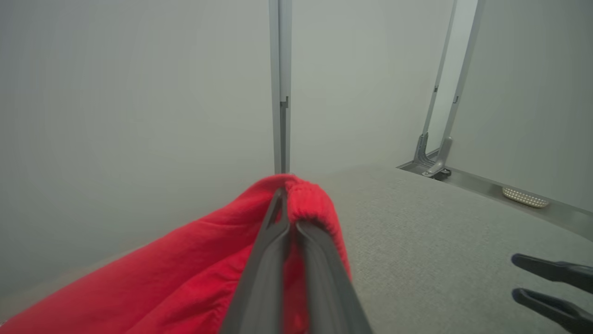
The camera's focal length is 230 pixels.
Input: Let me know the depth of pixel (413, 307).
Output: About 0.237 m.
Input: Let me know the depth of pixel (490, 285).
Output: About 0.277 m.
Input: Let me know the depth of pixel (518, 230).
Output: About 0.388 m.
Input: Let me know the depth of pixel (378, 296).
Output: About 0.246 m.
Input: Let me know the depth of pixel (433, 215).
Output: About 0.420 m.
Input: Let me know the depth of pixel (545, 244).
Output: About 0.354 m.
